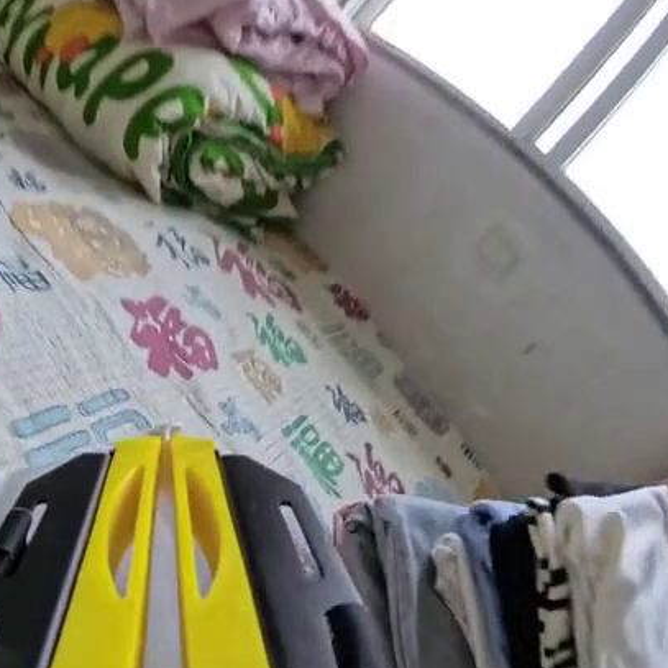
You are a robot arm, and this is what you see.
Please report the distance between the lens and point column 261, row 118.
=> 926 mm
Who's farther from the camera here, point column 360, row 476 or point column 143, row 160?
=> point column 143, row 160
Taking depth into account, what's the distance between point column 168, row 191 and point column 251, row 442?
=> 605 mm
